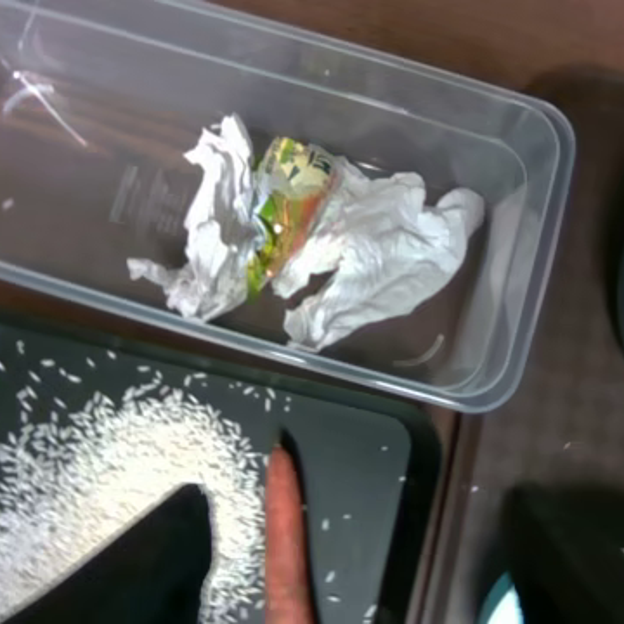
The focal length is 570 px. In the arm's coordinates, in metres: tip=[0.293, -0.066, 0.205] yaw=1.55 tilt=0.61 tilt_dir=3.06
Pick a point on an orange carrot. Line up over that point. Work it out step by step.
Orange carrot: pixel (285, 560)
Where the gripper would land: (331, 433)
Error right in the picture ≈ -0.023 m
Error up in the picture ≈ -0.060 m
Picture right, in the arm's axes = (cos(yaw), sin(yaw)) = (cos(1.55), sin(1.55)) = (0.021, 1.000)
Picture up, in the arm's axes = (-sin(yaw), cos(yaw)) = (-1.000, 0.021)
Move = error right × picture right + error up × picture up = -0.023 × (0.021, 1.000) + (-0.060) × (-1.000, 0.021) = (0.060, -0.024) m
Target = tip + move = (0.293, -0.066) + (0.060, -0.024) = (0.353, -0.090) m
Distance to move = √(0.060² + (-0.024)²) = 0.065 m
Lined up before moving (within 0.02 m)? 0.065 ≥ 0.02, so no
